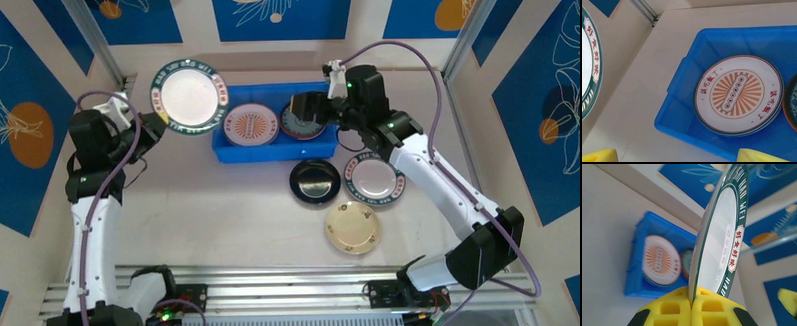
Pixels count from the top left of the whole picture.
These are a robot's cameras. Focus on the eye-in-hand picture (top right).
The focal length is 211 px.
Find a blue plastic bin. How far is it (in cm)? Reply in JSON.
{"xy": [686, 79], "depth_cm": 45.0}
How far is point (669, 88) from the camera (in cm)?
43.8
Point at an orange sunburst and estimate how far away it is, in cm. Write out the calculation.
Position in the image: (738, 93)
Endpoints: (712, 106), (762, 81)
Size in pixels = √((762 - 712)² + (106 - 81)²) = 56 px
Actual size ≈ 10.9 cm
Depth = focal length × actual size / size in pixels = 211 × 10.9 / 56 = 41.1 cm
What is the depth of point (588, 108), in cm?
25.3
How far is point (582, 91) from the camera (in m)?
0.26
